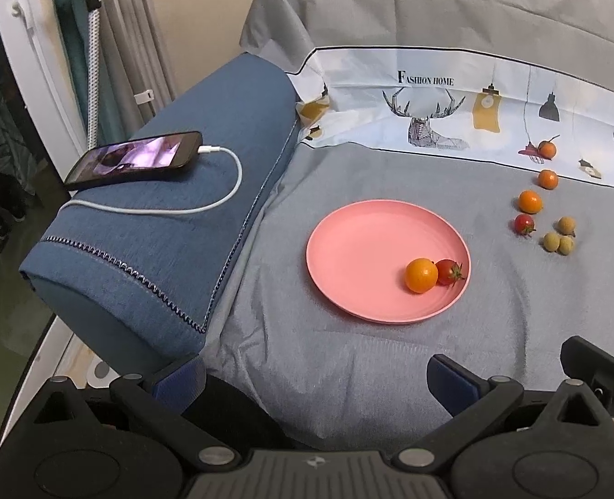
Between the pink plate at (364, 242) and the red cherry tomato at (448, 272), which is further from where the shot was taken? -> pink plate
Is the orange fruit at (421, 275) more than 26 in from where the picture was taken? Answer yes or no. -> no
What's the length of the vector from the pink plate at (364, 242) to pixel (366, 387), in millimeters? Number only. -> 192
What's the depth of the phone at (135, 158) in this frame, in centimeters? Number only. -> 32.9
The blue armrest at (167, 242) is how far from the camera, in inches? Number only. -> 11.5
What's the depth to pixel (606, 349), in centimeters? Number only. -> 27.6
